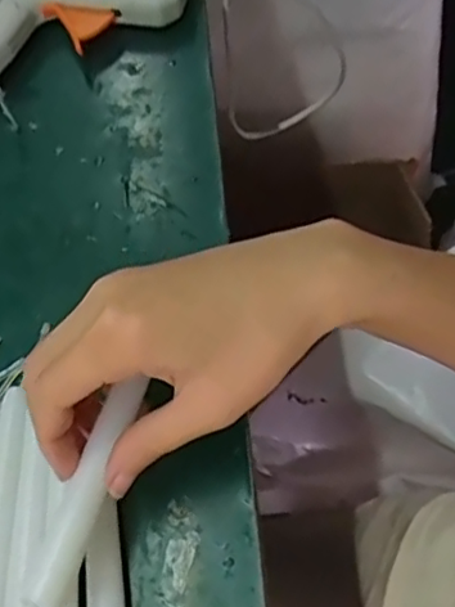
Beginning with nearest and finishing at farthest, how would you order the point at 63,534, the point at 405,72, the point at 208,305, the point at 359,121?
the point at 208,305 → the point at 63,534 → the point at 405,72 → the point at 359,121

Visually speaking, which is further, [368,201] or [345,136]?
[345,136]

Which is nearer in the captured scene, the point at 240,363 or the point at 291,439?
the point at 240,363

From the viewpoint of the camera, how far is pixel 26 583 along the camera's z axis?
294 mm

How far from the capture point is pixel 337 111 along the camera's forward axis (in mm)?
1014

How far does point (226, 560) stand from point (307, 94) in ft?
2.287

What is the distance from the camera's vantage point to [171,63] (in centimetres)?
40.9

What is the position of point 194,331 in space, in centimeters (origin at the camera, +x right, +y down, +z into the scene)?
(-1.1, 0.9, 24.5)

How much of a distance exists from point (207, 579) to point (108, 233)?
0.568 feet

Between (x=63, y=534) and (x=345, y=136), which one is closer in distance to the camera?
(x=63, y=534)

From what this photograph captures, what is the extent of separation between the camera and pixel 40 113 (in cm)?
41.0

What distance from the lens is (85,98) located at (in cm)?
41.3

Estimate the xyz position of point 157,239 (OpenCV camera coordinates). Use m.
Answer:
(-0.035, -0.031, 0.367)

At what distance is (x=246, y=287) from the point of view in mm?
255

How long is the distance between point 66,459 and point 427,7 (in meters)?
0.752

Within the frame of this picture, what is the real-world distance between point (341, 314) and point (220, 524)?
10.9 centimetres

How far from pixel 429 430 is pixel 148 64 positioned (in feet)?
1.463

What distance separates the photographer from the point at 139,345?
0.802 feet

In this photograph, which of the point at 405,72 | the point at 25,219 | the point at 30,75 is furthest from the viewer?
the point at 405,72

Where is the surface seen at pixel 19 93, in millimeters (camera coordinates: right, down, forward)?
(-115, -116, 416)

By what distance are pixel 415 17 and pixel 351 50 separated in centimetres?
7.7

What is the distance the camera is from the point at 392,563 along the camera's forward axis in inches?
20.11

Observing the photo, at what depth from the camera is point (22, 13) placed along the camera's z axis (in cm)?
41.3
